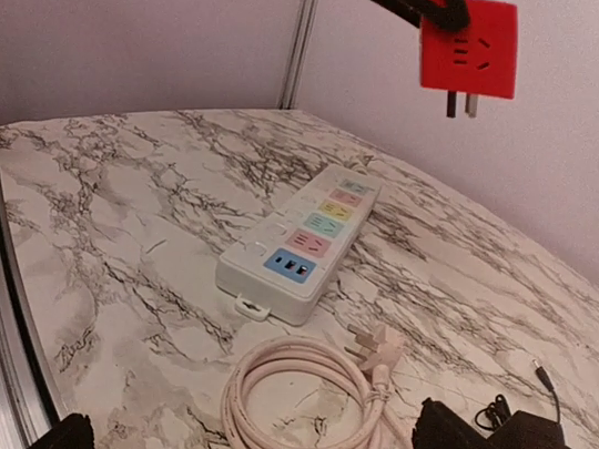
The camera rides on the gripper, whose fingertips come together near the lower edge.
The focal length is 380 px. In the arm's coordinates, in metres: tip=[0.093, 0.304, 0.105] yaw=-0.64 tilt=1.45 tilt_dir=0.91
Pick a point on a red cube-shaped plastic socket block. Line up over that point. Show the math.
Red cube-shaped plastic socket block: pixel (473, 61)
Going straight down, the gripper lands: below the picture
Error right in the picture ~ 0.111 m
Error up in the picture ~ 0.150 m
Picture right, in the arm's axes = (cos(yaw), sin(yaw)) = (cos(-0.64), sin(-0.64)) = (0.802, -0.597)
Picture up, in the arm's axes = (-sin(yaw), cos(yaw)) = (0.597, 0.802)
Move = error right * picture right + error up * picture up = 0.111 * (0.802, -0.597) + 0.150 * (0.597, 0.802) = (0.179, 0.054) m
New position = tip + move = (0.093, 0.304) + (0.179, 0.054) = (0.272, 0.358) m
Distance to move = sqrt(0.179**2 + 0.054**2) = 0.187 m
Lined up before moving (within 0.02 m)? 0.187 >= 0.02, so no
